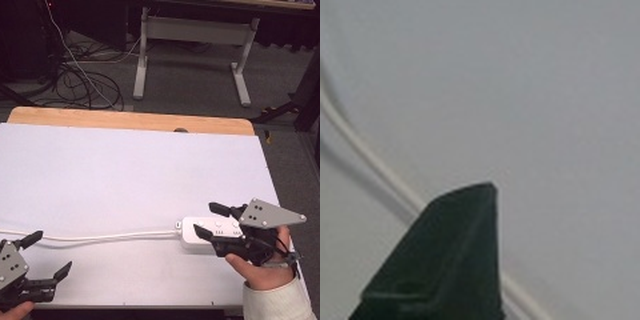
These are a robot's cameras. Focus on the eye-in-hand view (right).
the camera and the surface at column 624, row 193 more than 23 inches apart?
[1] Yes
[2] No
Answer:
2
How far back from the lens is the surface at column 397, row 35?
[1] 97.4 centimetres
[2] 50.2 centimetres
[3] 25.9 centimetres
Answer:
2
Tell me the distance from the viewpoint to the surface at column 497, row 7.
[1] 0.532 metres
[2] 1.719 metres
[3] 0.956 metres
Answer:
1
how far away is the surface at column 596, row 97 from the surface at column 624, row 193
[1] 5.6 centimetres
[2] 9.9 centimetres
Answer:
2
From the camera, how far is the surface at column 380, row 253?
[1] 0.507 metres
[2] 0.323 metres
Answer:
2
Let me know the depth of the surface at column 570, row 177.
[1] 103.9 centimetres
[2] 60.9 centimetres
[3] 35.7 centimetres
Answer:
3
